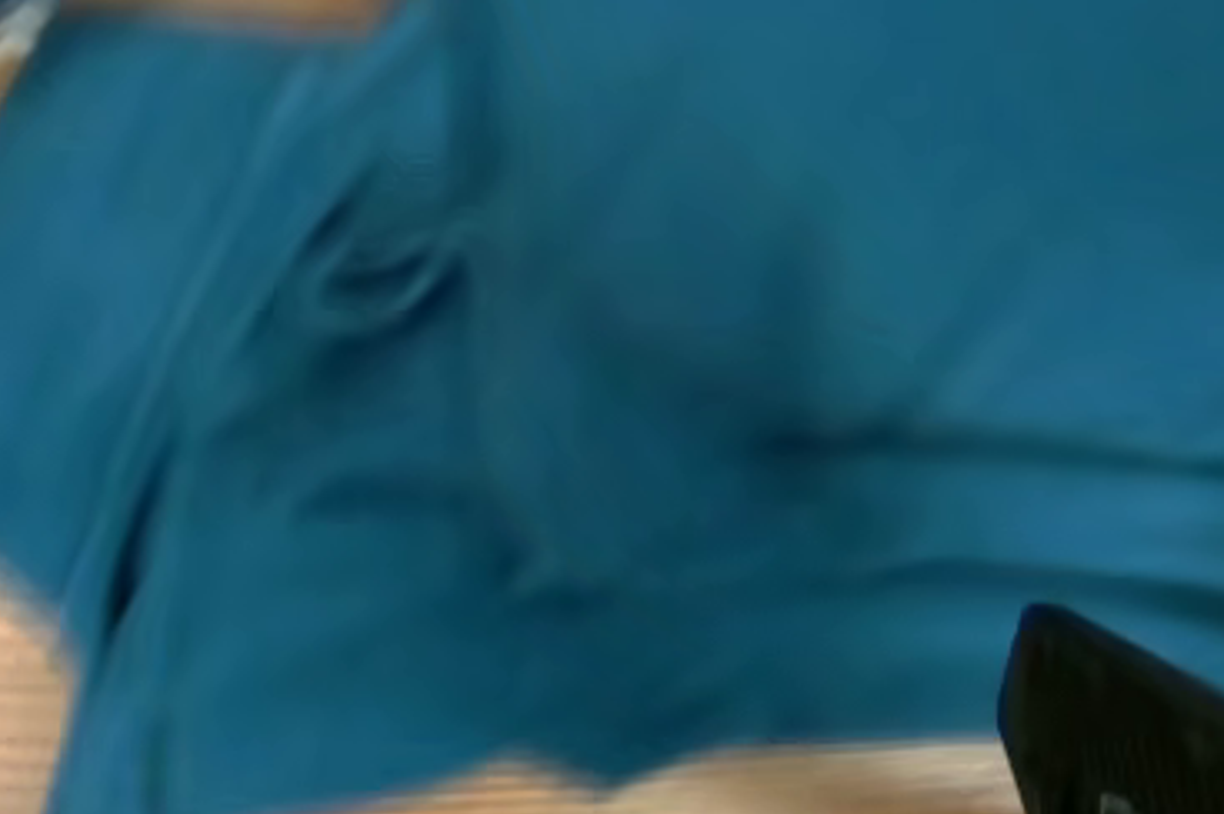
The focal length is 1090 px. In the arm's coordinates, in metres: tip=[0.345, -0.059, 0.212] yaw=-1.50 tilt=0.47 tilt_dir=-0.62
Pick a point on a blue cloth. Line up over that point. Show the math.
Blue cloth: pixel (868, 265)
Where the gripper would land: (241, 310)
Error right in the image ≈ 0.213 m
Error up in the image ≈ 0.008 m
Image right, in the arm's axes = (cos(yaw), sin(yaw)) = (cos(-1.50), sin(-1.50)) = (0.071, -0.997)
Image up, in the arm's axes = (-sin(yaw), cos(yaw)) = (0.997, 0.071)
Move = error right · image right + error up · image up = 0.213 · (0.071, -0.997) + 0.008 · (0.997, 0.071) = (0.023, -0.212) m
New position = tip + move = (0.345, -0.059) + (0.023, -0.212) = (0.368, -0.271) m
Length of the move = √(0.023² + (-0.212)²) = 0.213 m
Lined up before the move (within 0.02 m)? 0.213 ≥ 0.02, so no
